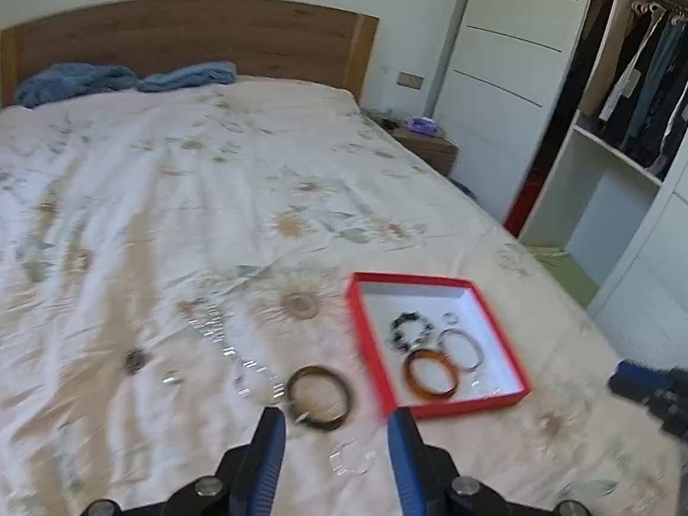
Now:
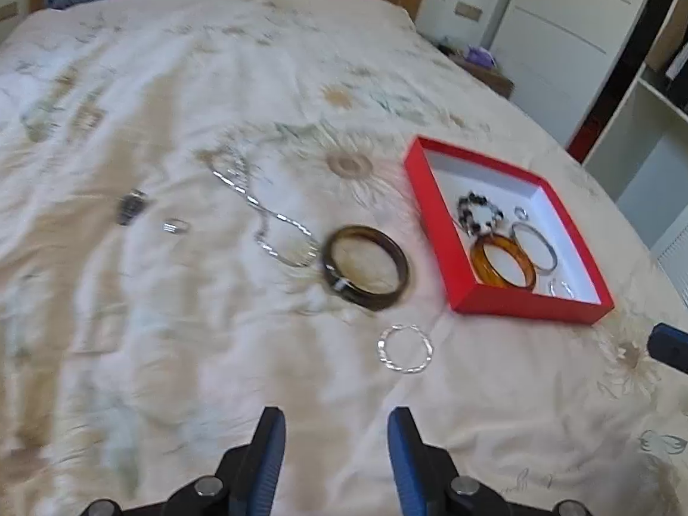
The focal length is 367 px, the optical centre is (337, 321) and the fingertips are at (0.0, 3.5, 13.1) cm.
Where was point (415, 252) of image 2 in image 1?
[357, 379]
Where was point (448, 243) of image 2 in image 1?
[379, 373]
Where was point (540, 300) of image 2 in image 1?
[459, 404]
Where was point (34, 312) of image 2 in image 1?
[78, 452]
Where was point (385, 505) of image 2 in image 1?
out of view
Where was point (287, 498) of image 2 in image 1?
out of view
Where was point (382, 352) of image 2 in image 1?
[335, 462]
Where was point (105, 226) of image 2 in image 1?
[118, 376]
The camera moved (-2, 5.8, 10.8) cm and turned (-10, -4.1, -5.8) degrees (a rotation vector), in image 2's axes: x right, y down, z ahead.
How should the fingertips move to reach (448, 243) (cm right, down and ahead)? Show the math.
In image 1: (379, 373)
Lens distortion: too large to triangulate
Estimated depth ≈ 28.8 cm
Right of the camera ≈ 9.1 cm
Down from the camera ≈ -6.4 cm
Offset = (right, down, depth) − fingertips = (9.1, -6.4, 28.8) − (0.0, 3.5, 13.1) = (9.1, -9.9, 15.7) cm
Would closing now pinch that exact spot? no
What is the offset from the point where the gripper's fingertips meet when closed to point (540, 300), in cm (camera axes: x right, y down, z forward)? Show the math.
In image 1: (459, 404)
Lens distortion: too large to triangulate
Estimated depth ≈ 28.1 cm
Right of the camera ≈ 17.5 cm
Down from the camera ≈ -1.8 cm
Offset = (right, down, depth) − fingertips = (17.5, -1.8, 28.1) − (0.0, 3.5, 13.1) = (17.5, -5.3, 15.0) cm
Would closing now pinch that exact spot? no
